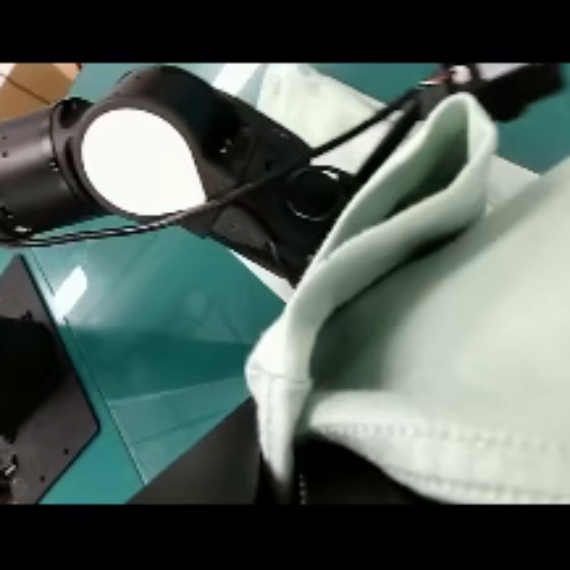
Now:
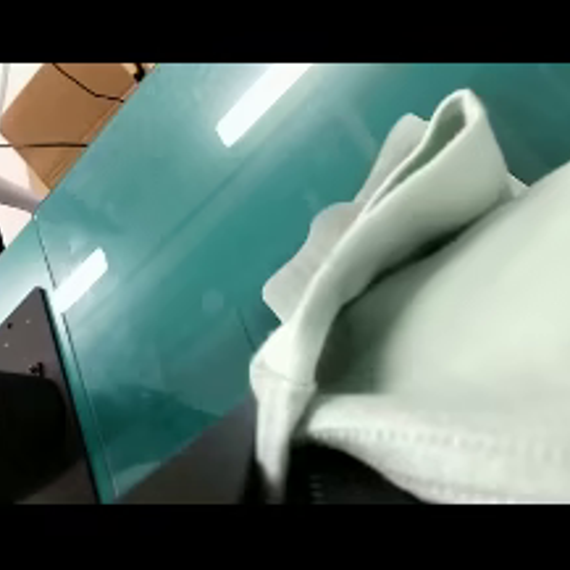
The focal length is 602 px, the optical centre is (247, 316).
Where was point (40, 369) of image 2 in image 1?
[29, 315]
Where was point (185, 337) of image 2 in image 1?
[139, 261]
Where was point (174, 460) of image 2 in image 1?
on the gripper
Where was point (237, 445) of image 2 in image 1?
on the gripper
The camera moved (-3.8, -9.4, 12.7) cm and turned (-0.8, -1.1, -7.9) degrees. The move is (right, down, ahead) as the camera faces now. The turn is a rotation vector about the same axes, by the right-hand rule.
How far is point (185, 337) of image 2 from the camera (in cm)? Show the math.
Match in image 1: (139, 261)
Lens distortion: small
Without the rotation = (139, 261) rotated by (0.8, 1.1, 7.9) degrees = (160, 239)
Shift in y = 239 - 337 = -98 px
Pixels from centre = 239 - 316 = -77 px
Depth = (focal length * move down - pixels from centre * move ahead) / shift = (602 * (-9.4) - (-77) * 12.7) / (-98) = (-5658.8 - (-977.9)) / (-98) = -4680.9 / (-98) = 47.8 cm
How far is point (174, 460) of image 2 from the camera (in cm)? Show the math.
Match in image 1: it moves with the camera, so can't triangulate
Depth ~ 12.2 cm
